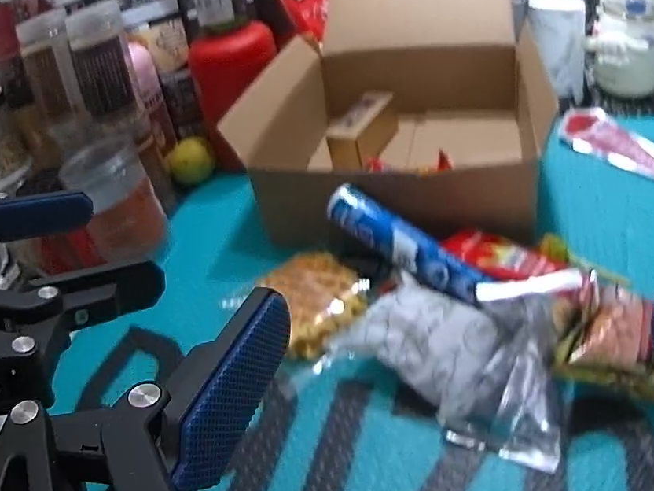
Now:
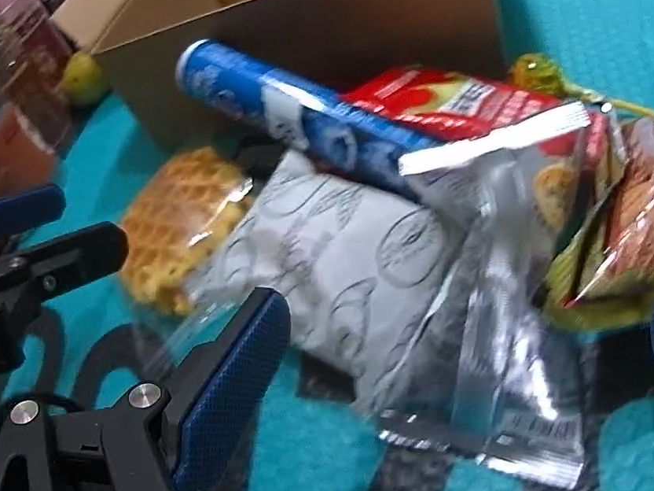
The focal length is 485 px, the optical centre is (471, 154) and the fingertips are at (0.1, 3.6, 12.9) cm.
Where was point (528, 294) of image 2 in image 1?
[544, 360]
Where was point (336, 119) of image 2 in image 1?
[438, 259]
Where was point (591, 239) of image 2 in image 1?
[577, 338]
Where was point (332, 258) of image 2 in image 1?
[438, 335]
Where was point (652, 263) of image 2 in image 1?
[604, 353]
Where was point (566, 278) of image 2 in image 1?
[563, 354]
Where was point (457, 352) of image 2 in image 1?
[504, 389]
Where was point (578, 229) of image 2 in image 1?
[571, 333]
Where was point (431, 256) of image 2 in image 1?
[491, 340]
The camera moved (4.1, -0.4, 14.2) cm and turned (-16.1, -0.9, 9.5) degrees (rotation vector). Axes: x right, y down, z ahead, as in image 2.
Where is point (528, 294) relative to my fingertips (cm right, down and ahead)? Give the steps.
Match in image 1: (544, 360)
Lens distortion: too large to triangulate
Depth by eye ≈ 12.6 cm
Right of the camera ≈ 1.5 cm
Down from the camera ≈ 3.8 cm
From the fingertips = (right, down, depth) − fingertips = (1.5, 3.8, 12.6) − (0.1, 3.6, 12.9) = (1.4, 0.2, -0.3) cm
Between the fingers? yes
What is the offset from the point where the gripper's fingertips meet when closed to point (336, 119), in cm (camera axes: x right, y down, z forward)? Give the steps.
Match in image 1: (438, 259)
Lens distortion: small
Without the rotation = (438, 259) rotated by (16.1, 0.9, -9.5) degrees = (452, 125)
Shift in x = 452 − 336 = 116 px
Pixels from centre = 452 − 471 = -19 px
Depth = (focal length × move right − pixels from centre × move ahead) ÷ shift = (485 × 4.1 − (-19) × 14.2) ÷ 116 = (1988.5 − (-269.8)) ÷ 116 = 2258.3 ÷ 116 = 19.5 cm
Right of the camera ≈ -5.6 cm
Down from the camera ≈ -1.4 cm
From the fingertips = (right, down, depth) − fingertips = (-5.6, -1.4, 19.5) − (0.1, 3.6, 12.9) = (-5.7, -5.0, 6.6) cm
Between the fingers? no
